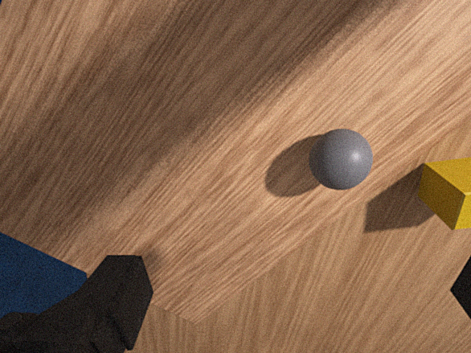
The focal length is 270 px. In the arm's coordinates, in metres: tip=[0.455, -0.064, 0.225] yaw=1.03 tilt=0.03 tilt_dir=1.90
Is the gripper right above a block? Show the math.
Block: at (468, 191)
Where the gripper would land: (271, 129)
Offset right in the image ≈ 0.140 m
Offset up in the image ≈ -0.031 m
Image right, in the arm's axes = (cos(yaw), sin(yaw)) = (cos(1.03), sin(1.03)) = (0.515, 0.857)
Image up, in the arm's axes = (-sin(yaw), cos(yaw)) = (-0.857, 0.515)
Move = offset right × image right + offset up × image up = 0.140 × (0.515, 0.857) + (-0.031) × (-0.857, 0.515) = (0.099, 0.104) m
Target = tip + move = (0.455, -0.064) + (0.099, 0.104) = (0.554, 0.040) m
Length of the move = √(0.099² + 0.104²) = 0.144 m
Lined up (within 0.02 m)? 0.144 ≥ 0.02, so no
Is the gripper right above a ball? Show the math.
Ball: at (341, 159)
Where the gripper would land: (271, 129)
Offset right in the image ≈ 0.045 m
Offset up in the image ≈ -0.007 m
Image right, in the arm's axes = (cos(yaw), sin(yaw)) = (cos(1.03), sin(1.03)) = (0.515, 0.857)
Image up, in the arm's axes = (-sin(yaw), cos(yaw)) = (-0.857, 0.515)
Move = offset right × image right + offset up × image up = 0.045 × (0.515, 0.857) + (-0.007) × (-0.857, 0.515) = (0.029, 0.035) m
Target = tip + move = (0.455, -0.064) + (0.029, 0.035) = (0.484, -0.029) m
Length of the move = √(0.029² + 0.035²) = 0.045 m
Lined up (within 0.02 m)? 0.045 ≥ 0.02, so no
